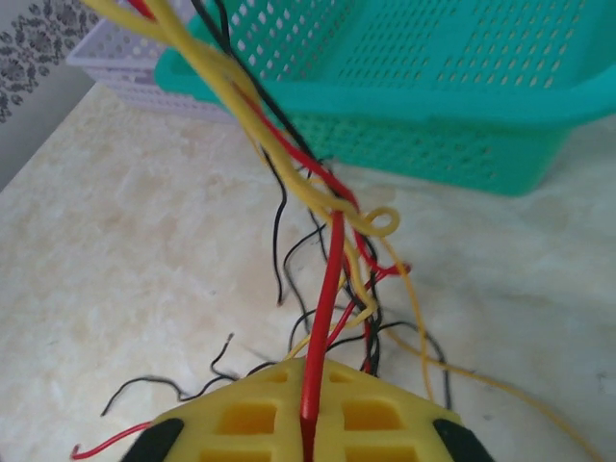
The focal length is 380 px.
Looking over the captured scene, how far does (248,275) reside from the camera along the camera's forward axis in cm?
26.7

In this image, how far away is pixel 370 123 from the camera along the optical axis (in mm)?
190

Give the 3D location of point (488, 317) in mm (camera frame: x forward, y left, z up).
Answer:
(191, -91, -42)

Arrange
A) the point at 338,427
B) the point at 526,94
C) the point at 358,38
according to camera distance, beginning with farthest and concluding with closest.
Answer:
the point at 358,38, the point at 526,94, the point at 338,427

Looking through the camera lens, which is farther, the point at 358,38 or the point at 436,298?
the point at 358,38

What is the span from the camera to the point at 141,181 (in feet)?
1.257

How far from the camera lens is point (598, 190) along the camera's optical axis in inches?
7.87

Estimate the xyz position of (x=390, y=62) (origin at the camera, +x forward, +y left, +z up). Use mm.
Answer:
(311, -68, 143)

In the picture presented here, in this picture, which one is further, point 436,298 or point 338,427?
point 436,298

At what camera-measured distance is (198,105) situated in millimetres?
353

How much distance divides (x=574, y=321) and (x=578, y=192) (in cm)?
7.4

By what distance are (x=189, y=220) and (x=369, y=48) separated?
218mm

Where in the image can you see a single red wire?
(322, 318)

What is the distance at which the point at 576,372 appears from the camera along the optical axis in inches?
6.52

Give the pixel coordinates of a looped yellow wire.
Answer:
(382, 221)

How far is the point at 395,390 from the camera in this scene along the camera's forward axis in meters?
0.073

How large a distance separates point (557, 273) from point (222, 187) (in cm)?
24.9

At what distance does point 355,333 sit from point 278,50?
231mm

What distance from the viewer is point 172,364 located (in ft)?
0.837
